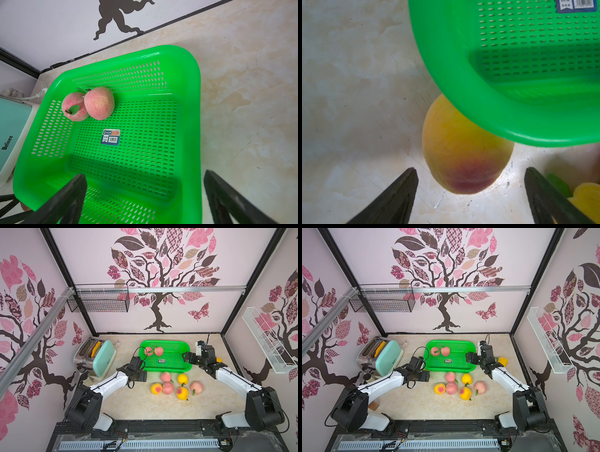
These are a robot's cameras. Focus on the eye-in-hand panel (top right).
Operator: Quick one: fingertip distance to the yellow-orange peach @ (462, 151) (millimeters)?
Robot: Approximately 28mm
